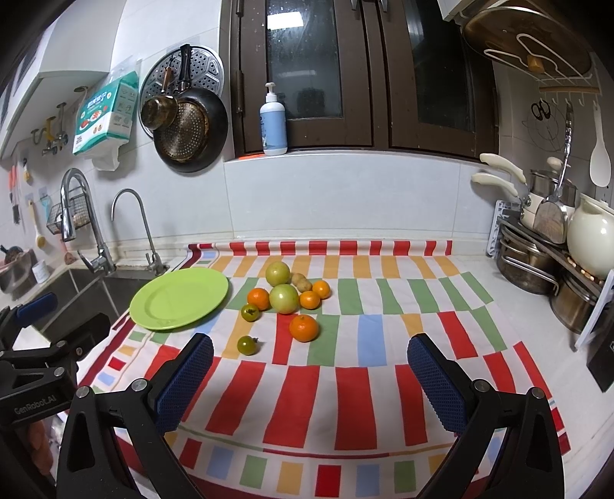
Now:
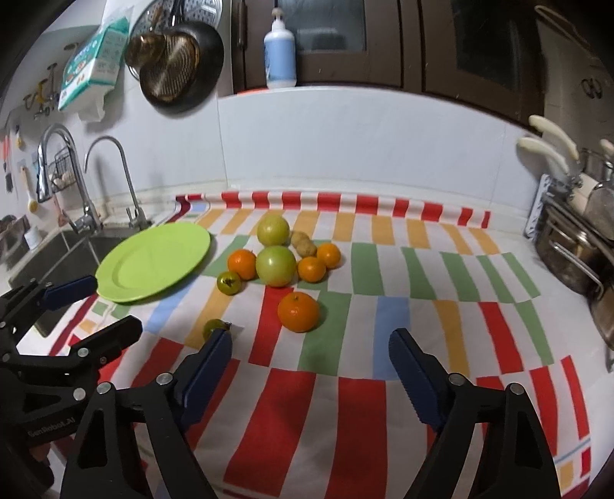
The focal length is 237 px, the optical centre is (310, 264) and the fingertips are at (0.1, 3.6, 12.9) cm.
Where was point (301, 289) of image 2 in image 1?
[304, 313]
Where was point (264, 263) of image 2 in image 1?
[276, 297]
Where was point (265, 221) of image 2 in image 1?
[271, 266]
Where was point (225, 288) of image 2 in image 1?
[248, 316]
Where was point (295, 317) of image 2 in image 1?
[303, 330]
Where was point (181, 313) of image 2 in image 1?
[214, 336]
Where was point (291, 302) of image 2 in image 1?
[299, 320]
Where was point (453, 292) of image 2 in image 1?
[417, 307]
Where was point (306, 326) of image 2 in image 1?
[310, 337]
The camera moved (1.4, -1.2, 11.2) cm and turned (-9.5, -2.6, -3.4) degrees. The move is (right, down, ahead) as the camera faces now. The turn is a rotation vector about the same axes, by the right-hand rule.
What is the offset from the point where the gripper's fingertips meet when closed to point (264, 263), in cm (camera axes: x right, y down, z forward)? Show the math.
Same point in image 1: (276, 297)
Lens distortion: small
Without the rotation = (276, 297) rotated by (9.5, 2.6, 3.4) degrees = (286, 256)
Disparity in x = 286 - 264 = 22 px
Pixels from centre = 286 - 310 = -24 px
Depth = (focal length × move right - pixels from centre × move ahead) / disparity = (237 × 1.4 - (-24) × 11.2) / 22 = (331.8 - (-268.8)) / 22 = 600.6 / 22 = 27.3 cm
Right of the camera = (x - centre x) × depth / focal length = (264 - 310) × 27.3 / 237 = -5.3 cm
Down from the camera = (y - centre y) × depth / focal length = (263 - 264) × 27.3 / 237 = -0.1 cm
From the fingertips = (right, down, depth) - fingertips = (-5.3, -0.1, 27.3) - (0.1, 3.6, 12.9) = (-5.4, -3.7, 14.4) cm
Between the fingers? no
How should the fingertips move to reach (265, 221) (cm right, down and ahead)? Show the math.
Same point in image 1: (271, 266)
Lens distortion: small
Without the rotation = (271, 266) rotated by (9.5, 2.6, 3.4) degrees = (283, 224)
Disparity in x = 283 - 265 = 18 px
Pixels from centre = 283 - 310 = -27 px
Depth = (focal length × move right - pixels from centre × move ahead) / disparity = (237 × 1.4 - (-27) × 11.2) / 18 = (331.8 - (-302.4)) / 18 = 634.2 / 18 = 35.2 cm
Right of the camera ≈ -6.8 cm
Down from the camera ≈ -6.5 cm
From the fingertips = (right, down, depth) - fingertips = (-6.8, -6.5, 35.2) - (0.1, 3.6, 12.9) = (-6.9, -10.1, 22.3) cm
Between the fingers? no
